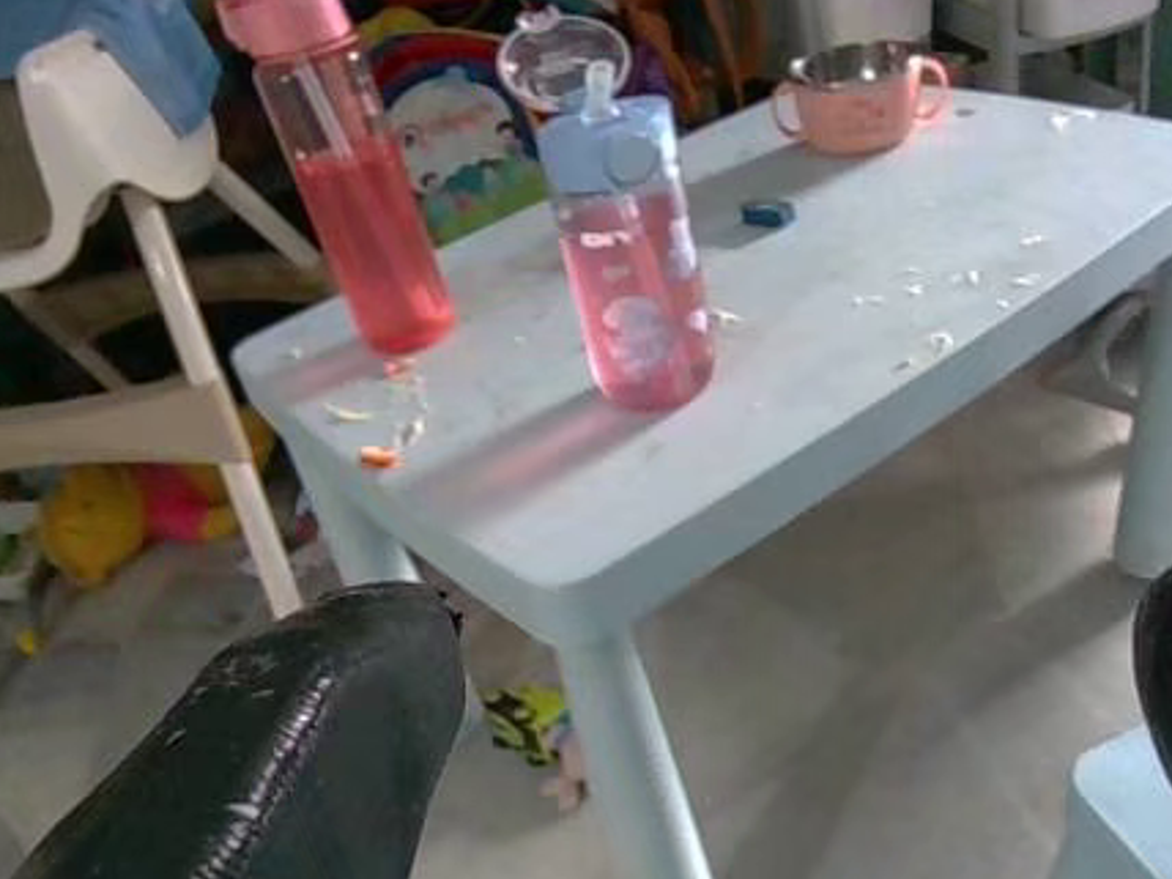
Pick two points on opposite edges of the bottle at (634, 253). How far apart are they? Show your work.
Actual span ≈ 24.2 cm
Endpoints: (563, 18), (680, 403)
Span in the image = √((680 - 563)² + (403 - 18)²) = 402 px
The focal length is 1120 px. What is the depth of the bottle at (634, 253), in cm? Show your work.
Distance from the camera = focal length · actual span / span in the image = 1120 · 24.2 / 402 = 67.4 cm
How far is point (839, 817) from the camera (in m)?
1.006
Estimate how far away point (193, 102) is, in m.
1.127
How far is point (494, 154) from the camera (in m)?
1.257
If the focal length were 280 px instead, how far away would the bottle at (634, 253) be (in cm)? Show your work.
Distance from the camera = focal length · actual span / span in the image = 280 · 24.2 / 402 = 16.9 cm
